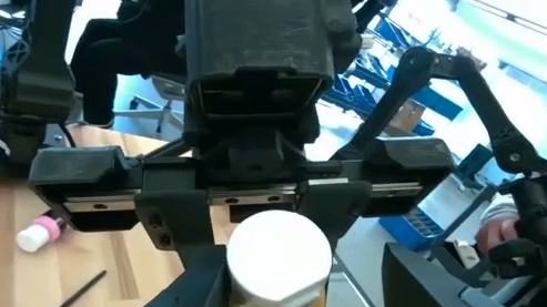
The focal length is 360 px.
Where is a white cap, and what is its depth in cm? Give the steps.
Position in the image: (33, 237)
Edges: (20, 246), (45, 228)
Size in pixels = √((45 − 20)² + (246 − 228)²) = 31 px
Actual size ≈ 3.4 cm
Distance = focal length × actual size / size in pixels = 360 × 3.4 / 31 = 39.5 cm
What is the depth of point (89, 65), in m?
1.955
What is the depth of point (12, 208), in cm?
45.9
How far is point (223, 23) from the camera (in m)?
0.114
